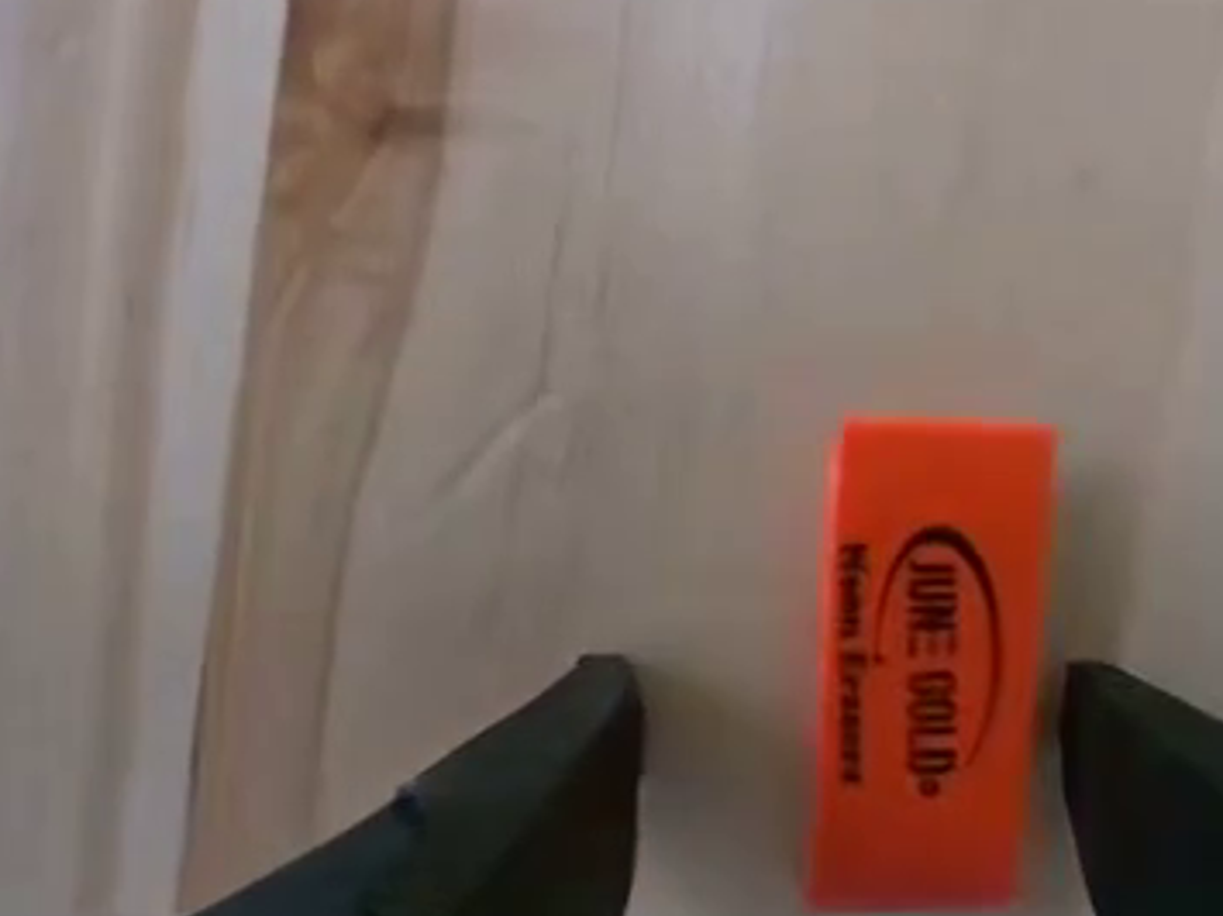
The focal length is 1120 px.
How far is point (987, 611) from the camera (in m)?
0.104
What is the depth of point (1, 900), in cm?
11.5
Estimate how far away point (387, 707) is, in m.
0.116
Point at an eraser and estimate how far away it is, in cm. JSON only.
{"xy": [938, 659], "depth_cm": 10.4}
